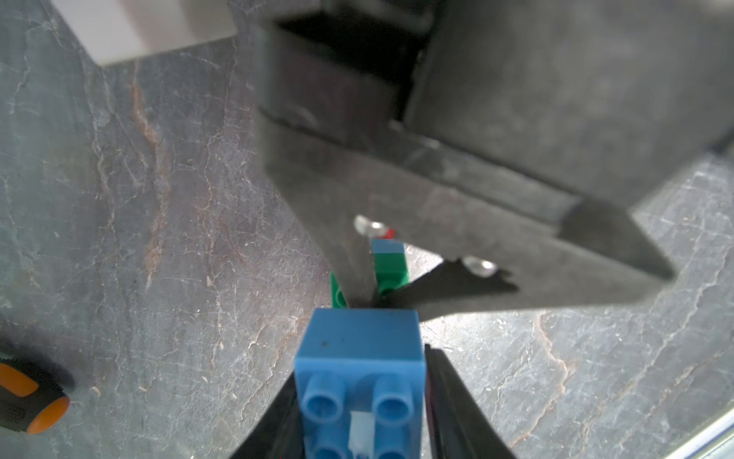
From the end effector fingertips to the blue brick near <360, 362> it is 3.2cm.
